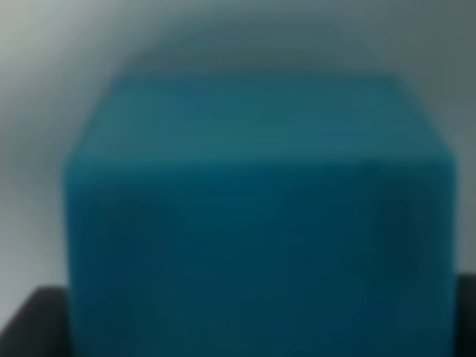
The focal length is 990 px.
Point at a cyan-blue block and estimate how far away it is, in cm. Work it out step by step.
Location: (261, 218)
Opposite edges: (70, 274), (453, 274)
Size in the image = 453 − 70 = 383 px
Physical size ≈ 4.0 cm
Distance from the camera = focal length × physical size ÷ size in the image = 990 × 4.0 ÷ 383 = 10.3 cm
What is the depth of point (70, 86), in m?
0.145
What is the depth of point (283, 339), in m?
0.105
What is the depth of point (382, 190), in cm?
10.3
